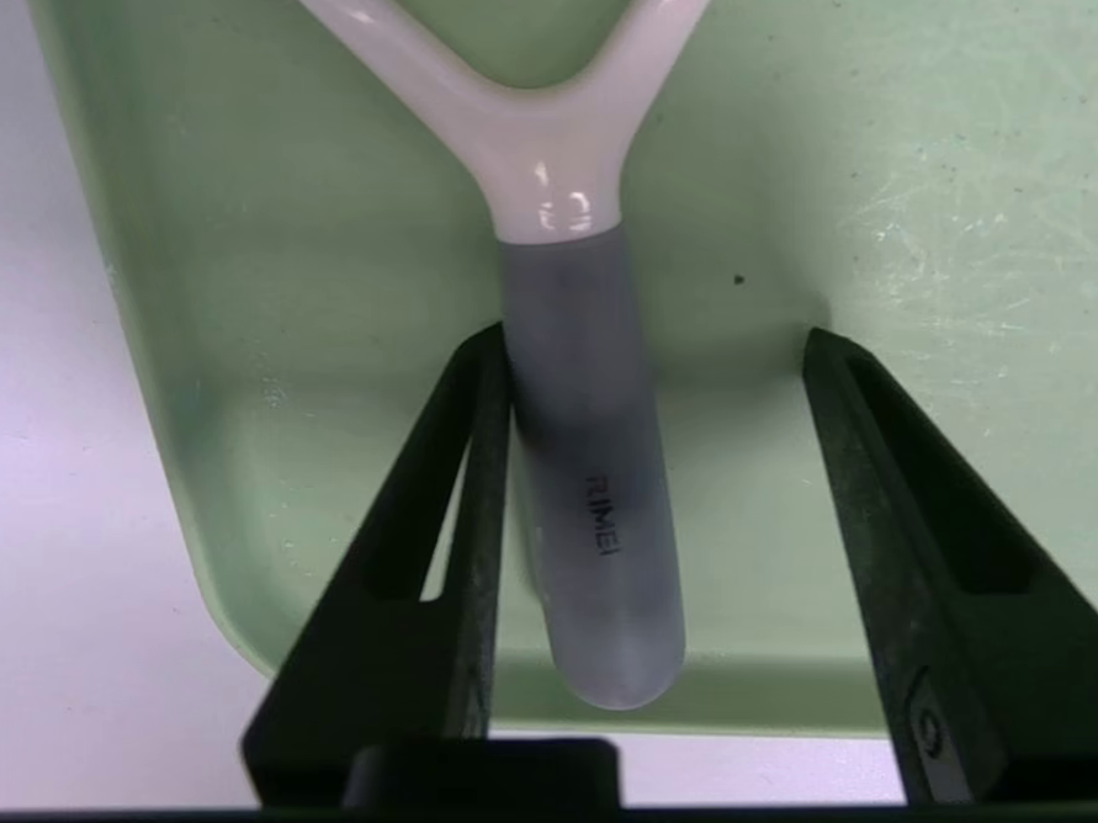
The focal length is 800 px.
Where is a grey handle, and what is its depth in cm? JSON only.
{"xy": [571, 307], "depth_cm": 10.5}
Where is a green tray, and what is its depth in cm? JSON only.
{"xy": [1008, 155], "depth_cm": 10.3}
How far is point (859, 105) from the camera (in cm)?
10.1
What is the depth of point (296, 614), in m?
0.146
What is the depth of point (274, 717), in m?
0.074
